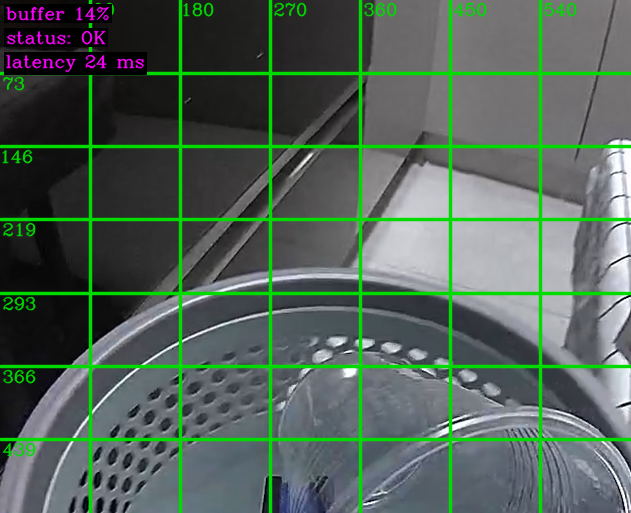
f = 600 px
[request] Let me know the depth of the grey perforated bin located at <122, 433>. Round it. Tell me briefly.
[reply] 0.27 m or so.
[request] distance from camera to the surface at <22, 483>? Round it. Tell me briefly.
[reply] That's 0.19 m.
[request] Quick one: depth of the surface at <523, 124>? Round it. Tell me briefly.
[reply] About 1.23 m from the camera.
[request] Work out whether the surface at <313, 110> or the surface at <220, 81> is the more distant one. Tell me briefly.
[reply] It would be the surface at <313, 110>.
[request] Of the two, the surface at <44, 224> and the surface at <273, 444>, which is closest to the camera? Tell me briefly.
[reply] That's the surface at <44, 224>.
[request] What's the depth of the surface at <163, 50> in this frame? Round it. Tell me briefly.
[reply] About 0.34 m from the camera.
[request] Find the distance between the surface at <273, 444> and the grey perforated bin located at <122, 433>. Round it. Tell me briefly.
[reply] ~0.10 m
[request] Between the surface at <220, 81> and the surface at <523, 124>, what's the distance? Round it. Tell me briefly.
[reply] That's roughly 0.98 m.
